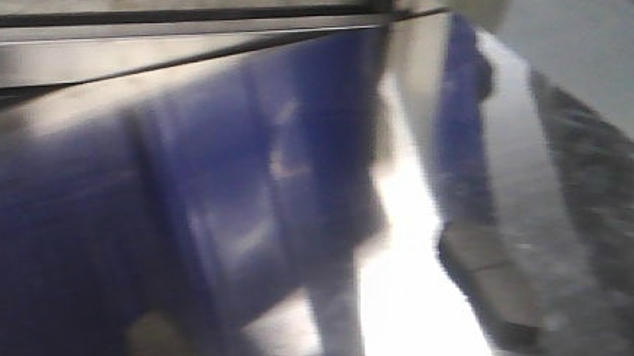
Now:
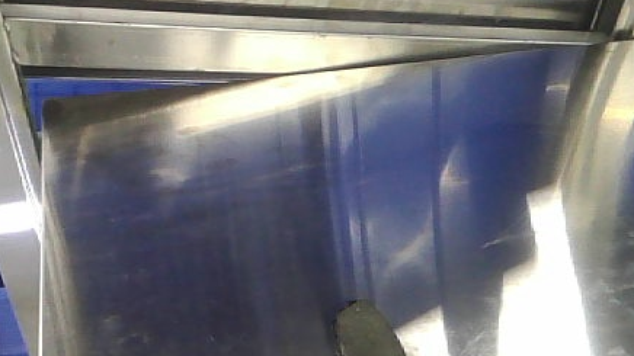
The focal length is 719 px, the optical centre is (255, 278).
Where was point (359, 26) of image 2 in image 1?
[147, 28]
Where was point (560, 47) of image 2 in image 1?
[350, 31]
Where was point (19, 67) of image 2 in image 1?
out of view
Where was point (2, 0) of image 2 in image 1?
out of view
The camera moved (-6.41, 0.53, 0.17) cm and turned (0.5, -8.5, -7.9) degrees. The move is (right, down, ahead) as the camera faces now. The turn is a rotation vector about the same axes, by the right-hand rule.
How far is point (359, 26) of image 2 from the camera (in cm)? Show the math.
In image 1: (147, 28)
Lens distortion: small
Corrected for the turn = (147, 28) rotated by (-0.5, 8.5, 7.9) degrees = (289, 32)
Disparity in x = 289 - 359 = -70 px
Pixels from centre = 289 - 255 = 34 px
Depth = (focal length × move right - pixels from centre × move ahead) / disparity = (719 × (-6.41) - 34 × 0.17) / (-70) = (-4608.79 - 5.78) / (-70) = -4614.57 / (-70) = 65.9 cm
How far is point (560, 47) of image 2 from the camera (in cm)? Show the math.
In image 1: (350, 31)
Lens distortion: small
Corrected for the turn = (350, 31) rotated by (-0.5, 8.5, 7.9) degrees = (495, 53)
Disparity in x = 495 - 560 = -65 px
Pixels from centre = 495 - 255 = 240 px
Depth = (focal length × move right - pixels from centre × move ahead) / disparity = (719 × (-6.41) - 240 × 0.17) / (-65) = (-4608.79 - 40.8) / (-65) = -4649.59 / (-65) = 71.5 cm
